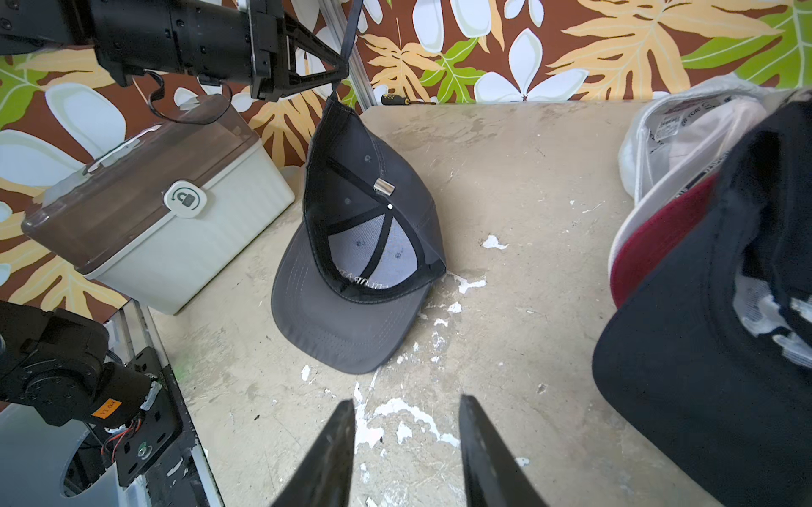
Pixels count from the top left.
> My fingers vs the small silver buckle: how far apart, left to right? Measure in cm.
left 2.5
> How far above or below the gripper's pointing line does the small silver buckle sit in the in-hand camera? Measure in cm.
up 0.3
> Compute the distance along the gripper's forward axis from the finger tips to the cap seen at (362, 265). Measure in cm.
25.6
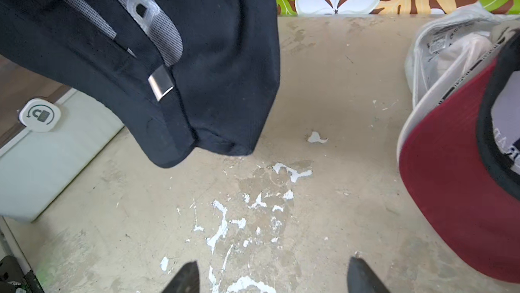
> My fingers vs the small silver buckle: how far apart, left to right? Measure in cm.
left 8.0
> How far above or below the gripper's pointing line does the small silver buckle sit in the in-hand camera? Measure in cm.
up 3.2
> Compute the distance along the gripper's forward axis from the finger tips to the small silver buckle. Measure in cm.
11.5
